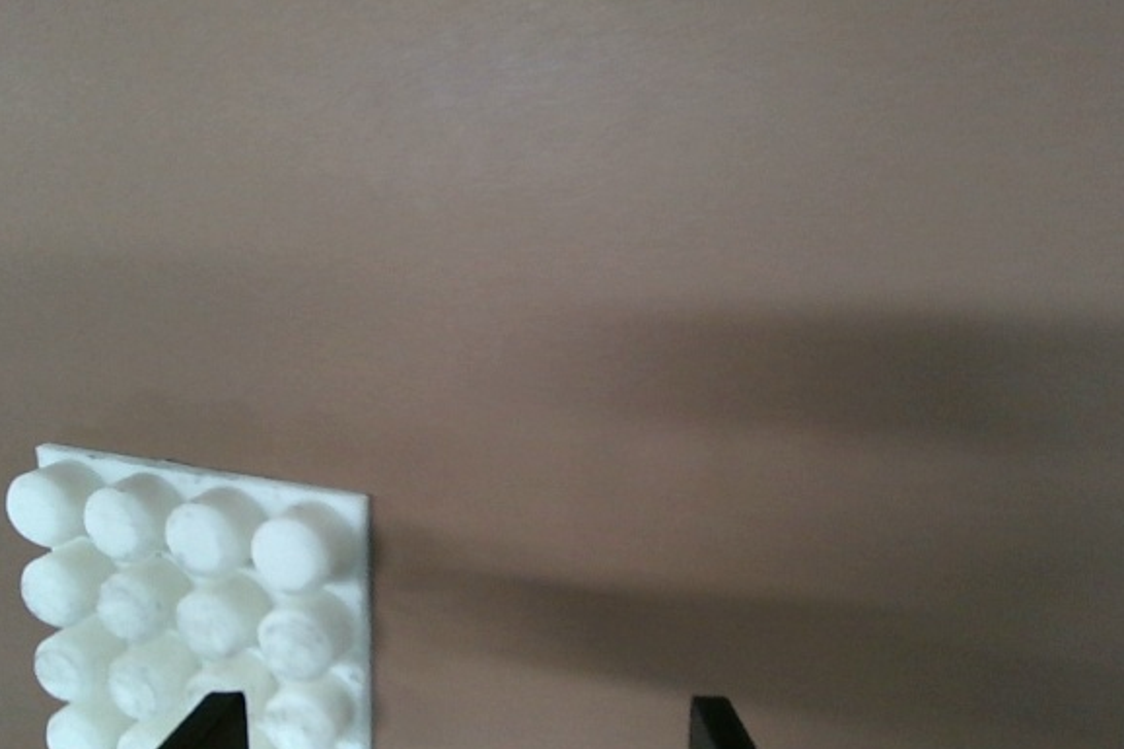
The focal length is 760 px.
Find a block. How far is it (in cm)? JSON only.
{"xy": [185, 584], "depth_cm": 25.5}
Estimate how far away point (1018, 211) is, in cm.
17.6
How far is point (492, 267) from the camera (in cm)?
21.0
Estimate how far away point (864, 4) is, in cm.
17.2
